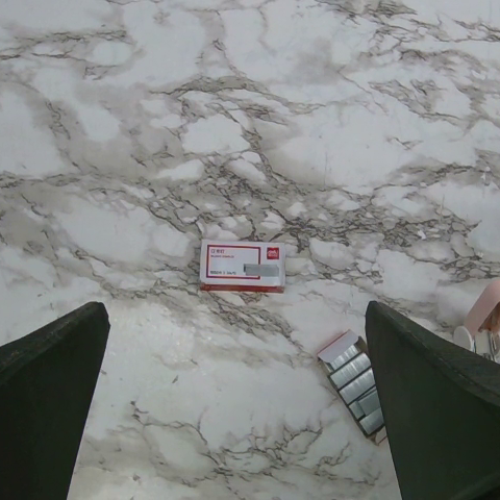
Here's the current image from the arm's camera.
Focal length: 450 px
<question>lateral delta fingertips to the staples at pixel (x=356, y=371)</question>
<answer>8.7 centimeters right</answer>
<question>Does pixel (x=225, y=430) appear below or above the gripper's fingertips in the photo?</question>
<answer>below</answer>
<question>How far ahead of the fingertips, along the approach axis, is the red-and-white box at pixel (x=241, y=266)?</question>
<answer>14.3 centimeters</answer>
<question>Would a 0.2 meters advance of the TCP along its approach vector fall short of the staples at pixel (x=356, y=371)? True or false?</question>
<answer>false</answer>
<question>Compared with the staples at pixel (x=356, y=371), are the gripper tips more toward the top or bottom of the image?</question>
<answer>top</answer>
